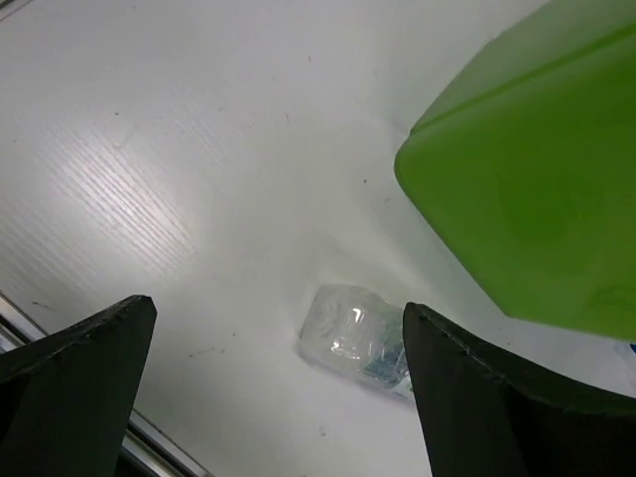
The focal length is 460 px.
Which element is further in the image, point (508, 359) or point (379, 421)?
point (379, 421)

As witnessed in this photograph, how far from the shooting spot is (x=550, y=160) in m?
0.292

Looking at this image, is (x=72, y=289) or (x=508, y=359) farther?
(x=72, y=289)

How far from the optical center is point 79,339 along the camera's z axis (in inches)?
3.92

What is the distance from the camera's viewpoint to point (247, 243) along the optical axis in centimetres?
36.9

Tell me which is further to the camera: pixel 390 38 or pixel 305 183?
pixel 390 38

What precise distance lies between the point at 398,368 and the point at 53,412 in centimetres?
29.9

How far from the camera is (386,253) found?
1.391 ft

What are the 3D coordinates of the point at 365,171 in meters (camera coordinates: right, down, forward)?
(0.042, -0.059, 0.418)

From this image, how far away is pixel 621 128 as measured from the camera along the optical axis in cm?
24.6

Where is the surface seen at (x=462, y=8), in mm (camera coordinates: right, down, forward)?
(142, -227, 472)

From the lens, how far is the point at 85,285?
1.041 feet

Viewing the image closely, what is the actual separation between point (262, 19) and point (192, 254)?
201 mm

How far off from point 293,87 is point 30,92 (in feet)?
0.647

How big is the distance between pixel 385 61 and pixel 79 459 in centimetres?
41.1

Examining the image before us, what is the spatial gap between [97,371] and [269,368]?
0.277 m

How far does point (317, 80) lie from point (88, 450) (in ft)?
1.167

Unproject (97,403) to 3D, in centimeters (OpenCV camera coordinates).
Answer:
(-5.2, 3.9, 10.5)

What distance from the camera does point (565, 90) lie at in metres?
0.267

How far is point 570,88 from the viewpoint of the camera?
264 mm

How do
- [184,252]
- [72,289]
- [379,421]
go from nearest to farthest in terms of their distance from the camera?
1. [72,289]
2. [184,252]
3. [379,421]

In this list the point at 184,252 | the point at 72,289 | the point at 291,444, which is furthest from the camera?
the point at 291,444

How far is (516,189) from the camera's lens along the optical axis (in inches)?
12.95
